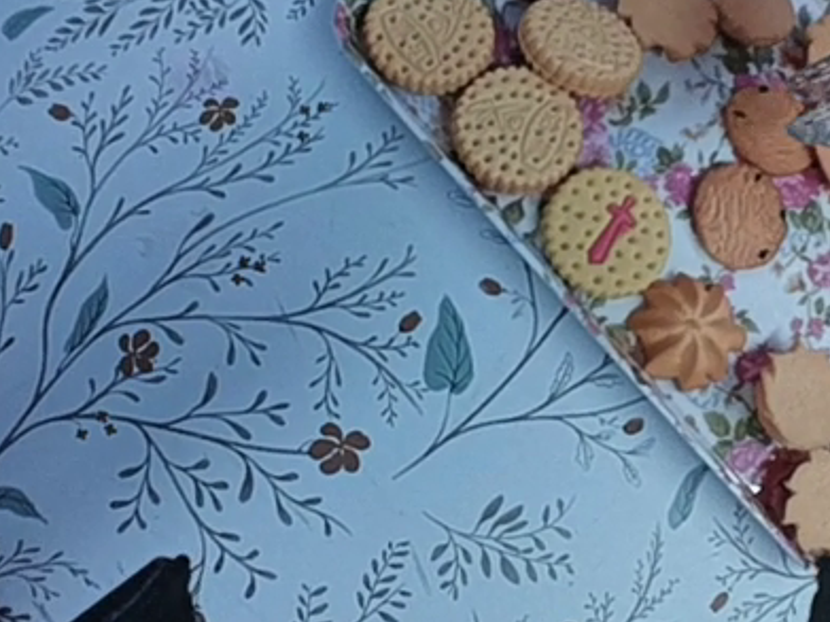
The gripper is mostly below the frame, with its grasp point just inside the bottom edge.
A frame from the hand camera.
the floral tray @ [661, 134] forward distance from tips along the gripper's axis - 206 mm
the floral tray @ [661, 134] left-right relation to gripper - Right
the floral tray @ [661, 134] height off gripper centerline, wrist view - Up 6 mm
